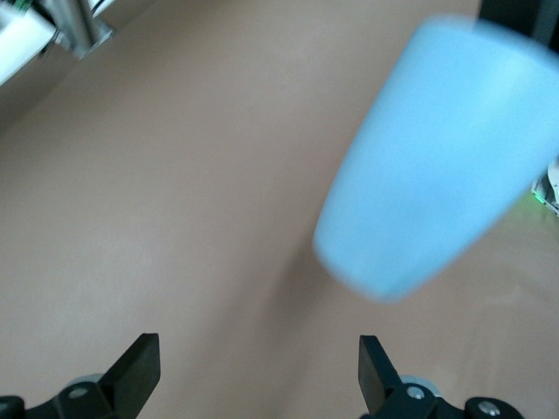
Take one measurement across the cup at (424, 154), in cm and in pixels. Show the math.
Physical span ≈ 9.7 cm
Edge pixels: (364, 120), (512, 204)
Apparent span = √((512 − 364)² + (204 − 120)²) = 170 px
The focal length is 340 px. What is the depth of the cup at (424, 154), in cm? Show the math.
Depth = focal length × physical span ÷ apparent span = 340 × 9.7 ÷ 170 = 19.4 cm
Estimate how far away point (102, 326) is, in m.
0.473
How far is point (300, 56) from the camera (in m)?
0.672
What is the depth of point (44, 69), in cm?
51.7
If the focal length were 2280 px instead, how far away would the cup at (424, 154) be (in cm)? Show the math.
Depth = focal length × physical span ÷ apparent span = 2280 × 9.7 ÷ 170 = 130.1 cm
